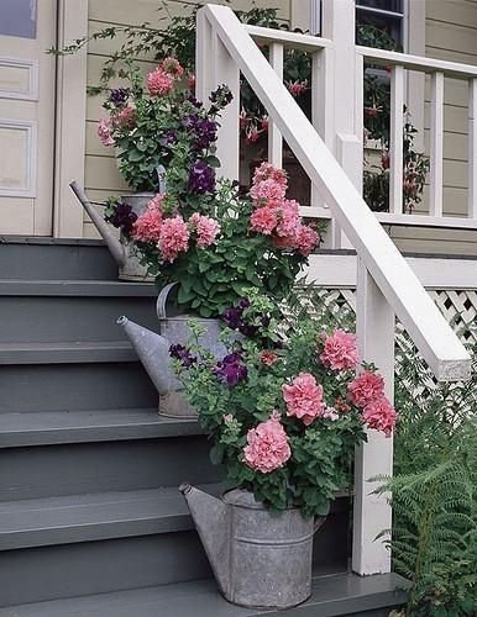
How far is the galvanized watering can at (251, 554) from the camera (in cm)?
191.2
